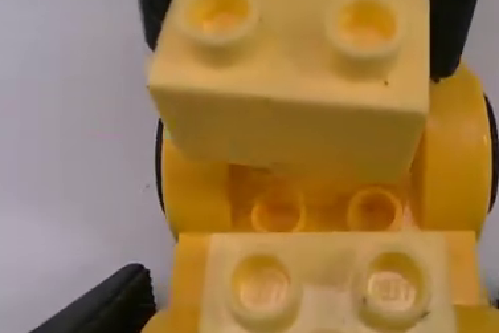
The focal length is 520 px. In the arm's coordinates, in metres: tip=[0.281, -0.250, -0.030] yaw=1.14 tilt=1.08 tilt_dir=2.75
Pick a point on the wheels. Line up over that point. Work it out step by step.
Wheels: at (461, 155)
Spot straight below the gripper: (327, 289)
Gap right in the picture: about 0.022 m
Gap up in the picture: about 0.012 m
Picture right, in the arm's axes = (cos(yaw), sin(yaw)) = (cos(1.14), sin(1.14)) = (0.418, 0.909)
Picture up, in the arm's axes = (-sin(yaw), cos(yaw)) = (-0.909, 0.418)
Move = gap right * picture right + gap up * picture up = 0.022 * (0.418, 0.909) + 0.012 * (-0.909, 0.418) = (-0.002, 0.025) m
New position = tip + move = (0.281, -0.250) + (-0.002, 0.025) = (0.279, -0.225) m
Length of the move = sqrt((-0.002)^2 + 0.025^2) = 0.025 m
Lined up already (within 0.02 m)? 0.025 >= 0.02, so no
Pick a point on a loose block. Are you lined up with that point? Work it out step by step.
Loose block: at (293, 69)
Spot straight below the gripper: (327, 289)
Gap right in the picture: about -0.001 m
Gap up in the picture: about 0.012 m
Picture right, in the arm's axes = (cos(yaw), sin(yaw)) = (cos(1.14), sin(1.14)) = (0.418, 0.909)
Picture up, in the arm's axes = (-sin(yaw), cos(yaw)) = (-0.909, 0.418)
Move = gap right * picture right + gap up * picture up = -0.001 * (0.418, 0.909) + 0.012 * (-0.909, 0.418) = (-0.011, 0.004) m
New position = tip + move = (0.281, -0.250) + (-0.011, 0.004) = (0.270, -0.246) m
Length of the move = sqrt((-0.011)^2 + 0.004^2) = 0.012 m
Lined up (within 0.02 m)? 0.012 < 0.02, so yes
